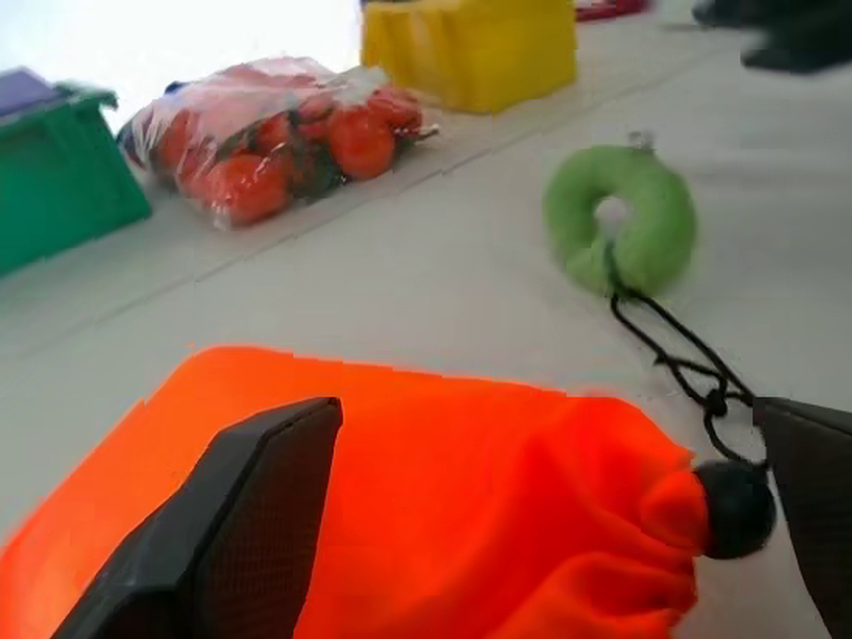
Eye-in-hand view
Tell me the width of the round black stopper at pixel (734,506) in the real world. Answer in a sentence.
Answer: To grasp the round black stopper at pixel (734,506), the gripper must open about 1.1 cm.
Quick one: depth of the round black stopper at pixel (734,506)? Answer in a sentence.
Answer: The distance from the camera to the round black stopper at pixel (734,506) is 9.3 cm.
